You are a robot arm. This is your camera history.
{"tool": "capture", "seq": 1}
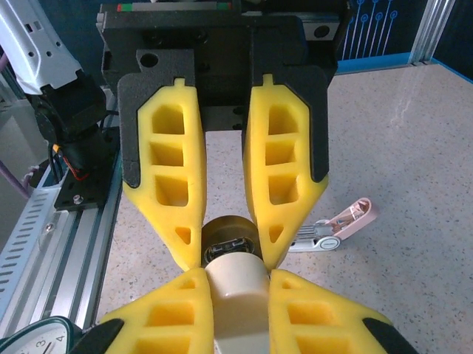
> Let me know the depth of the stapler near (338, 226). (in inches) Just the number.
13.0
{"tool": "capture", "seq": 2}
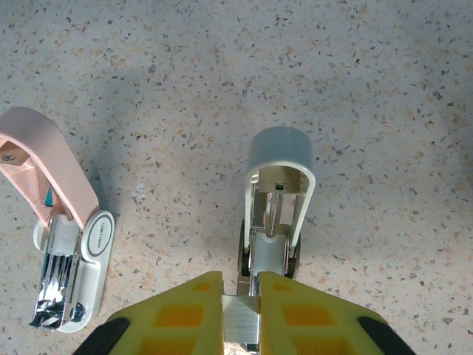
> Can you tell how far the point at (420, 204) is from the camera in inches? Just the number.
5.8
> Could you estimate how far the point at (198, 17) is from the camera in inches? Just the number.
6.4
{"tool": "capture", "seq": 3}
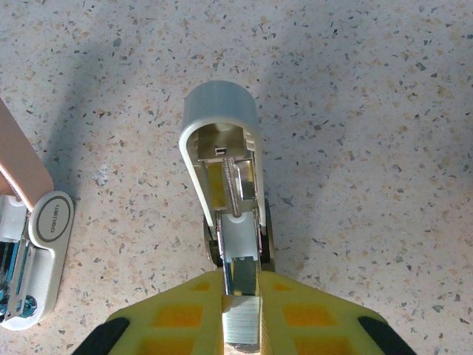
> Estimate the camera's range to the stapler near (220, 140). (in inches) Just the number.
3.3
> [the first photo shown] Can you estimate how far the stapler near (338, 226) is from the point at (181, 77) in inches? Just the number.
11.1
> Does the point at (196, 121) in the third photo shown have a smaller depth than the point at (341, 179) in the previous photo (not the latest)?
yep
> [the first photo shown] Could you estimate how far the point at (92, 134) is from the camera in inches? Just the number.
16.5
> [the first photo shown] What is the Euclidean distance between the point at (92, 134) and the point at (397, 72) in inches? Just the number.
25.8
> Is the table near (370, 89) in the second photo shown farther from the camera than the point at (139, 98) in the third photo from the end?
yep
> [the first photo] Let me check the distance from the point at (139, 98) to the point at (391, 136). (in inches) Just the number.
19.4
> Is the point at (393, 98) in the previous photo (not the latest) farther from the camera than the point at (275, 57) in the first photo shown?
yep
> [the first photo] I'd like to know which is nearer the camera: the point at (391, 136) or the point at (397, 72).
point at (391, 136)
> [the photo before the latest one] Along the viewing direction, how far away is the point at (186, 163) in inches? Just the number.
6.2
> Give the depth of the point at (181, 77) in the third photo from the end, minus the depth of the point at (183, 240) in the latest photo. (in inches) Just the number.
-1.6
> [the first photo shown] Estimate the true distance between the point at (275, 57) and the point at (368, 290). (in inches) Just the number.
11.3
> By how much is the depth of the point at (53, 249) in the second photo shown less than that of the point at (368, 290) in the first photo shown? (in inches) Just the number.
6.5
